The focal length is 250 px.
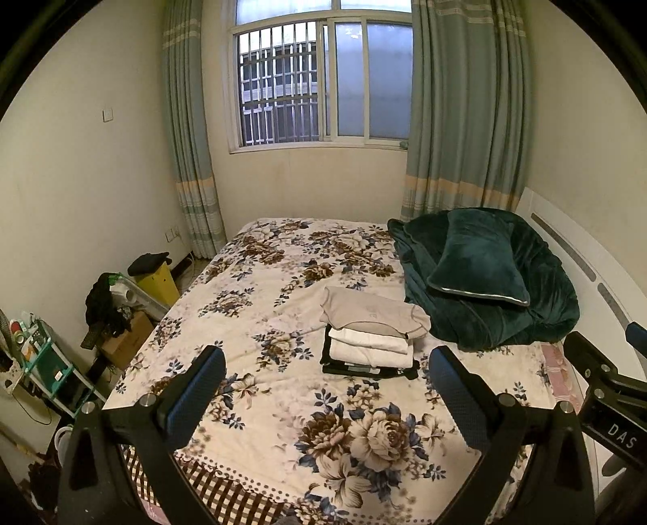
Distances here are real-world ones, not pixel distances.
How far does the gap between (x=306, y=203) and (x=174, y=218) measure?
138.4 cm

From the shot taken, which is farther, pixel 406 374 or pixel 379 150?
pixel 379 150

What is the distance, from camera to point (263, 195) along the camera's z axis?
7.346 feet

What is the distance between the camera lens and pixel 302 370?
70.3cm

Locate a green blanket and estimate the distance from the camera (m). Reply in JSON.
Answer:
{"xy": [538, 299], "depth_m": 0.717}

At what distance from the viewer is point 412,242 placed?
1204mm

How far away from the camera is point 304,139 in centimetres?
207.9

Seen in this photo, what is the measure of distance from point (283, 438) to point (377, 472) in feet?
0.821

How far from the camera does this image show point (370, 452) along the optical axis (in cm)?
49.6

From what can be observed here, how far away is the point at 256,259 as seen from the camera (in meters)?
1.209

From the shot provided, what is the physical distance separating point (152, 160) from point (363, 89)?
2014mm

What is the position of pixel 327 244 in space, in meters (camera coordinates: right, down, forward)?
(0.010, -0.188, 1.340)

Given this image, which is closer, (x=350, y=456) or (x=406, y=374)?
(x=350, y=456)

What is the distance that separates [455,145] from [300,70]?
1.530 metres

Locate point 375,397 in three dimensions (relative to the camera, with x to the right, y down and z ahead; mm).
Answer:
(138, 329, 628)

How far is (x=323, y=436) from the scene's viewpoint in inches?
21.10

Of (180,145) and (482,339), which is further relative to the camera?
(180,145)

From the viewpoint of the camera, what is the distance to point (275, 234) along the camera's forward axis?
56.99 inches

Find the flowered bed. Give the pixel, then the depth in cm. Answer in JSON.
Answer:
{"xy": [263, 307], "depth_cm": 92.5}
